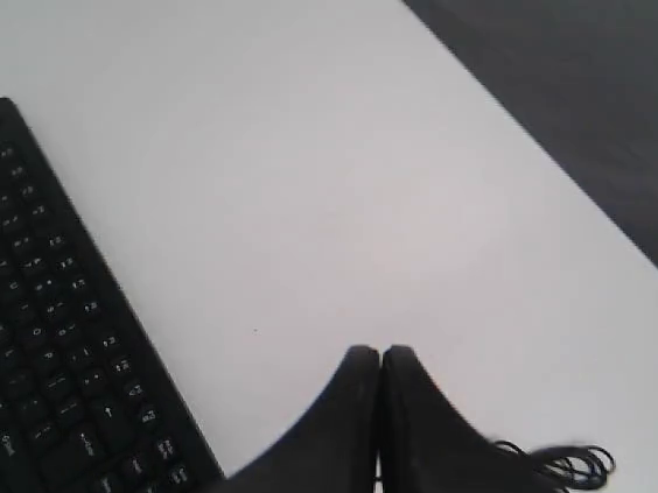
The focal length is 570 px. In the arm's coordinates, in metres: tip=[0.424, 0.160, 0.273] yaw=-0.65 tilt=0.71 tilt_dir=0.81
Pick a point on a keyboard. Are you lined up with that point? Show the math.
Keyboard: at (105, 449)
Going straight down, the gripper lands at: (322, 453)
Error right in the image ≈ -0.133 m
Error up in the image ≈ 0.000 m
Image right, in the arm's axes = (cos(yaw), sin(yaw)) = (cos(-0.65), sin(-0.65)) = (0.796, -0.605)
Image up, in the arm's axes = (-sin(yaw), cos(yaw)) = (0.605, 0.796)
Move = error right × image right + error up × image up = -0.133 × (0.796, -0.605) + 0.000 × (0.605, 0.796) = (-0.106, 0.080) m
New position = tip + move = (0.424, 0.160) + (-0.106, 0.080) = (0.318, 0.240) m
Distance to move = √((-0.106)² + 0.080²) = 0.133 m
Lined up (within 0.02 m)? 0.133 ≥ 0.02, so no
